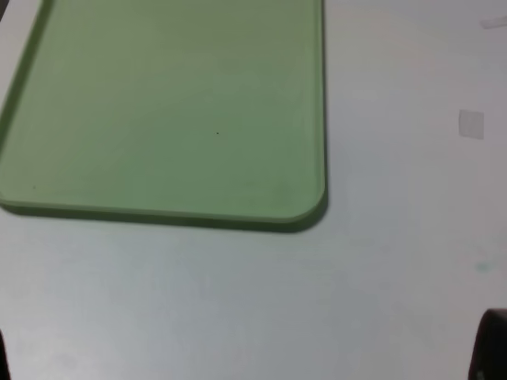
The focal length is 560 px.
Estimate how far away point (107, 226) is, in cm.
42.3
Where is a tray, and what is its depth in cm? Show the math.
Pixel: (168, 110)
Opposite edges: (0, 115), (324, 115)
Size in the image = 324 - 0 = 324 px
Actual size ≈ 27.3 cm
Depth = focal length * actual size / size in the image = 560 * 27.3 / 324 = 47.2 cm
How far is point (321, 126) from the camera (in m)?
0.466
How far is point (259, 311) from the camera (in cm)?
38.4
